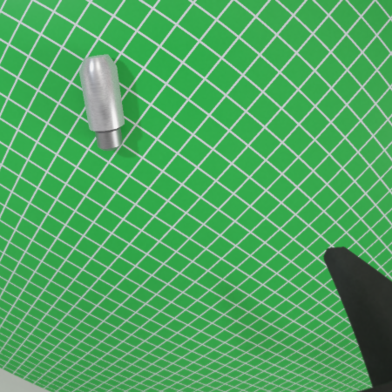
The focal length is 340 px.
<question>How far would the fingers have to move in a straight line to touch the plug? Tell me briefly.</question>
<answer>The gap between the jaw tips and the plug is about 109 millimetres.</answer>
